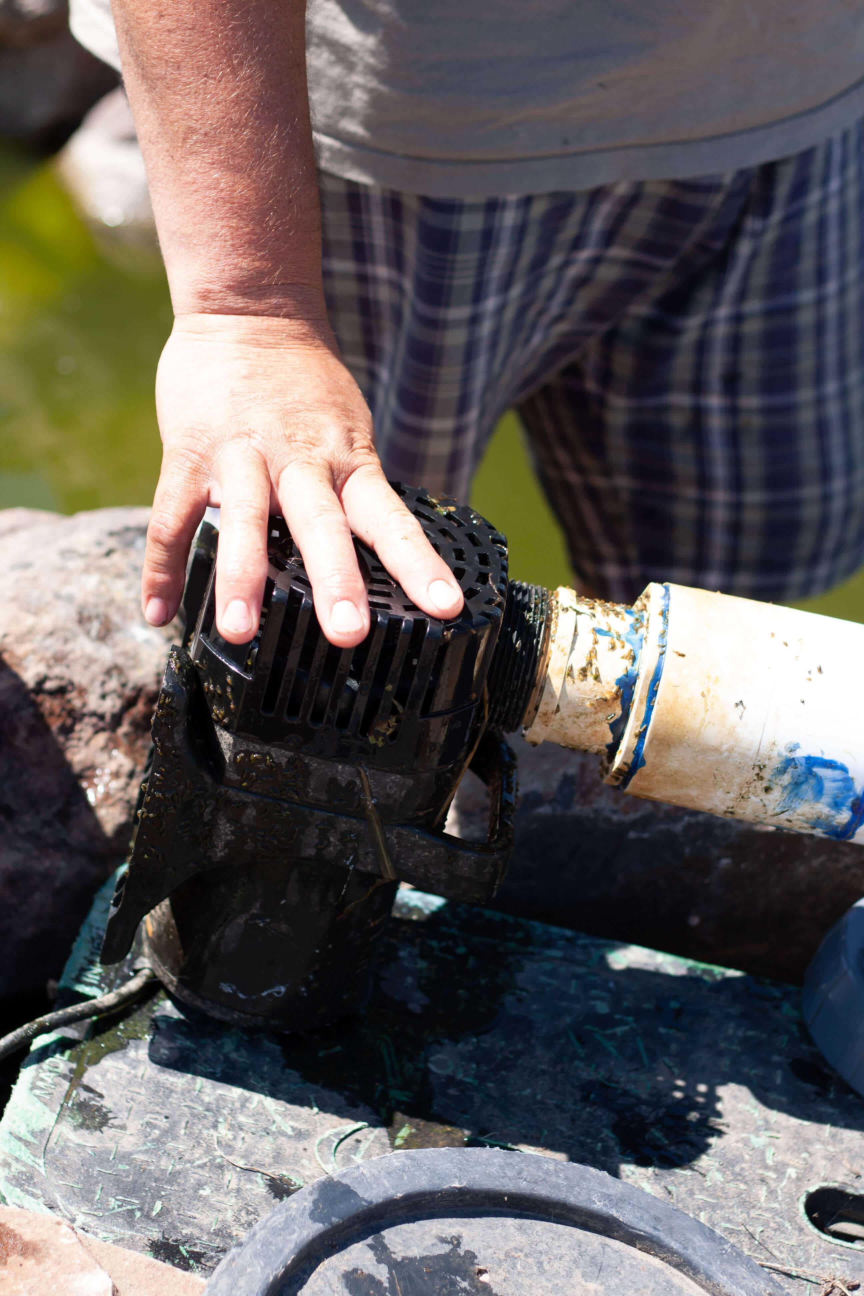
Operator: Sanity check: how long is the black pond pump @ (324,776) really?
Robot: 29.0 centimeters
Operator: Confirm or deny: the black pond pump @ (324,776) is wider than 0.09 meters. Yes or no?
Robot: yes
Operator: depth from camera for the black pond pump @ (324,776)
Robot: 80.1 centimeters
